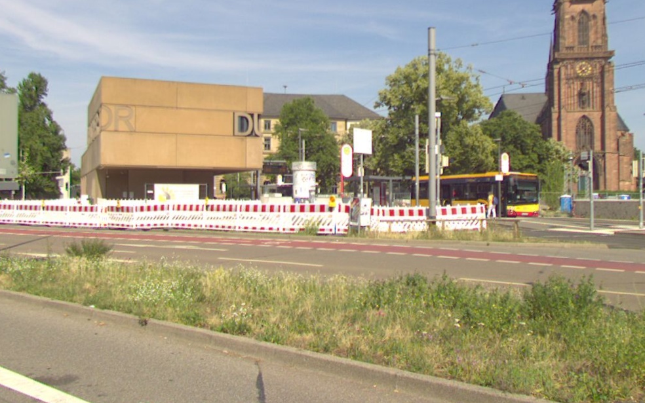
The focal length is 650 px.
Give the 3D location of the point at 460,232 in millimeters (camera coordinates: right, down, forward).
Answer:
(4564, 1011, 21856)

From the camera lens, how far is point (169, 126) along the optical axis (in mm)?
36020

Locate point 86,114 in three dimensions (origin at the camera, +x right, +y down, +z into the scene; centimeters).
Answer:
(-1663, -599, 4554)

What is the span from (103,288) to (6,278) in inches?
83.4

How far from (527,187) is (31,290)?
3689cm

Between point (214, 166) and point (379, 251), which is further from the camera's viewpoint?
point (214, 166)

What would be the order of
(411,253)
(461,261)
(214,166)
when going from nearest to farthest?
(461,261) → (411,253) → (214,166)

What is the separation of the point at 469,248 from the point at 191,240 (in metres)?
9.14

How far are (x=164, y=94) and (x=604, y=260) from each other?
26.7 meters

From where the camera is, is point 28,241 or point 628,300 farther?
point 28,241

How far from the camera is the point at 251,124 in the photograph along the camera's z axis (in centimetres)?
3787

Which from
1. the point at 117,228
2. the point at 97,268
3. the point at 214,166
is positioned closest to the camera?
the point at 97,268

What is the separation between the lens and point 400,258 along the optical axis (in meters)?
15.2

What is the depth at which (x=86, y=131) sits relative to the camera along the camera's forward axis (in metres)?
45.9

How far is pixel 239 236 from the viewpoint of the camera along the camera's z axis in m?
22.7

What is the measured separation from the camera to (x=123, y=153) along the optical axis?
35006 millimetres

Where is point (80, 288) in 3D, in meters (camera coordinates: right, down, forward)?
(-3.34, 1.16, 8.97)

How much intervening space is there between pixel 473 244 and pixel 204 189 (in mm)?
25157

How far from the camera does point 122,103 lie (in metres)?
35.0

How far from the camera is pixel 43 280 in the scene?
963cm

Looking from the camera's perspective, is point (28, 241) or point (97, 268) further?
point (28, 241)

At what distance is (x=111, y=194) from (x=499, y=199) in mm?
22632

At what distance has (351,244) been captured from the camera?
1939 centimetres
